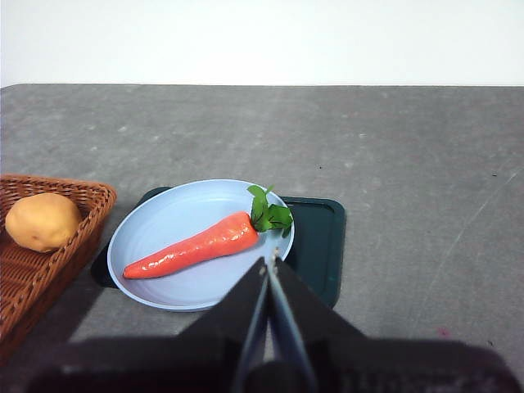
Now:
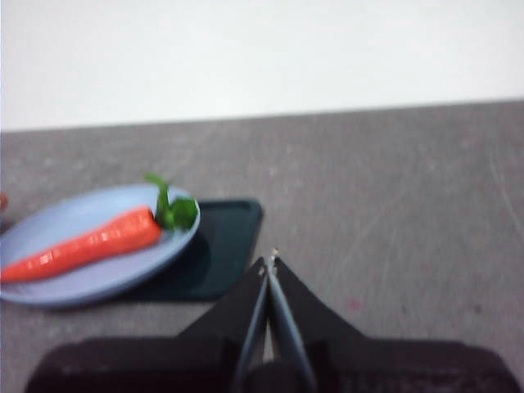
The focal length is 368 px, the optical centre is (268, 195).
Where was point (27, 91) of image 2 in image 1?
[90, 46]
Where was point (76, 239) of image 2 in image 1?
[187, 243]
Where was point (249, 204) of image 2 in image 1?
[333, 208]
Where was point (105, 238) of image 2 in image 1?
[211, 242]
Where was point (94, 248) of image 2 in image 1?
[203, 251]
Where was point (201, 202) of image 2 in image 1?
[284, 199]
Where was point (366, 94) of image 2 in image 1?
[442, 70]
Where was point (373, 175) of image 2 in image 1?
[453, 179]
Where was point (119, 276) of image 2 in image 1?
[225, 278]
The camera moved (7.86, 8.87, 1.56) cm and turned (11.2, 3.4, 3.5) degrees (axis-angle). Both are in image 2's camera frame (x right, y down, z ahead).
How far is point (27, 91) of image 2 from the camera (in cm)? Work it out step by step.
Same point in image 1: (90, 46)
Lens distortion: small
With the camera's turn undone = (90, 46) rotated by (-11.2, -3.4, -3.5) degrees = (66, 133)
Shift in y = 133 - 91 = 42 px
Pixels from centre = 133 - 195 = -62 px
Depth = (focal length · move down - pixels from centre · move ahead) / shift = (368 · 8.87 - (-62) · 1.56) / 42 = (3264.16 - (-96.72)) / 42 = 3360.88 / 42 = 80.0 cm
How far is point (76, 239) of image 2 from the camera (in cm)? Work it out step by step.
Same point in image 1: (187, 243)
Lens distortion: small
With the camera's turn undone = (187, 243) rotated by (-11.2, -3.4, -3.5) degrees = (165, 326)
Shift in x = 165 - 76 = 89 px
Pixels from centre = 165 - 268 = -103 px
Depth = (focal length · move right - pixels from centre · move ahead) / shift = (368 · 7.86 - (-103) · 1.56) / 89 = (2892.48 - (-160.68)) / 89 = 3053.16 / 89 = 34.3 cm
